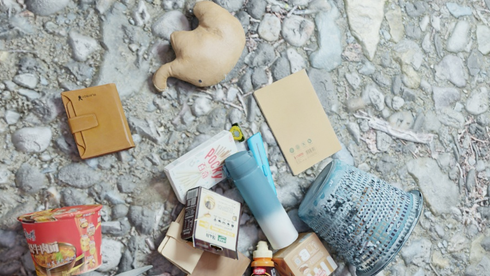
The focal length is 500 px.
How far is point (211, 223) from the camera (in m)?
0.963
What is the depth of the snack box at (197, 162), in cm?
101.5
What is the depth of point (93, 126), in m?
0.940
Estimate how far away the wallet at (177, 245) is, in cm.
99.2
